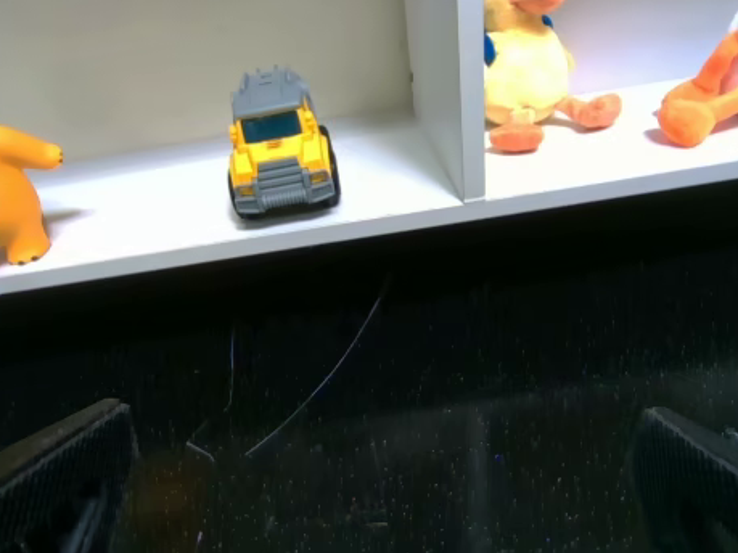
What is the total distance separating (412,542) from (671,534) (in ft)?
0.559

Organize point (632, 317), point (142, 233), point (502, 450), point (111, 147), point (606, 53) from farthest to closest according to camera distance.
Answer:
point (111, 147) > point (606, 53) > point (632, 317) > point (142, 233) > point (502, 450)

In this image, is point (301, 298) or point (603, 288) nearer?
point (603, 288)

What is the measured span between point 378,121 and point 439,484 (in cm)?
29.2

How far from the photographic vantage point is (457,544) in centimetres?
23.3

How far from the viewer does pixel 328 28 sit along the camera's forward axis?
16.41 inches

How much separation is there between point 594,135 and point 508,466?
21.9 centimetres

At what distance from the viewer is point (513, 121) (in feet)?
1.135

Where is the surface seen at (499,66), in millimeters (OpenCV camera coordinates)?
(84, -136, 342)

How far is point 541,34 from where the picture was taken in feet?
1.127

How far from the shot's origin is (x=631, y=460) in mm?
259

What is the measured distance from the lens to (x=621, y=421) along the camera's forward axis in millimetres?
279

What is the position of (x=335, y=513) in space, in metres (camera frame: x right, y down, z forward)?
(-0.016, 0.115, 0.251)

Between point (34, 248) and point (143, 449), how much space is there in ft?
0.448

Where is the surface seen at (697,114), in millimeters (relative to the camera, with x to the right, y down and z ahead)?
(191, -94, 309)

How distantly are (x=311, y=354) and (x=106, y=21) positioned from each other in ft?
1.003

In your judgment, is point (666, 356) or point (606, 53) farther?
point (606, 53)

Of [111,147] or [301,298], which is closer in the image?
[301,298]

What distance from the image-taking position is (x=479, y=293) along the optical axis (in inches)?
15.33

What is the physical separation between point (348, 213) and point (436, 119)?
0.312 feet

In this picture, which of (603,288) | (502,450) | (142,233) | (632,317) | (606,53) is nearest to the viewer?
(502,450)

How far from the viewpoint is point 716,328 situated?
0.330 m

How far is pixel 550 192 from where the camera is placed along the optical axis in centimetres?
29.6
